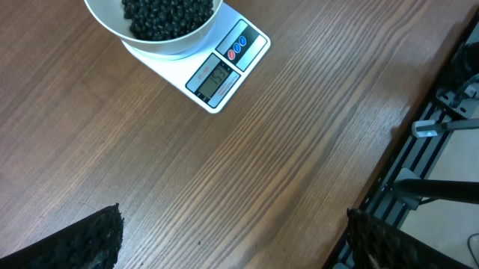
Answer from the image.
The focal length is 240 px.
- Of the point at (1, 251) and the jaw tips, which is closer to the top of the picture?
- The jaw tips are closer to the top edge than the point at (1, 251).
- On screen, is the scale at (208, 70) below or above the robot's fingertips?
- In the 2D image, the scale at (208, 70) is above the robot's fingertips.
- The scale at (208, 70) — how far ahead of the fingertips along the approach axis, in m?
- Around 0.291 m forward.
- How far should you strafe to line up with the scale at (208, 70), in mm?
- About 47 mm left, I think.
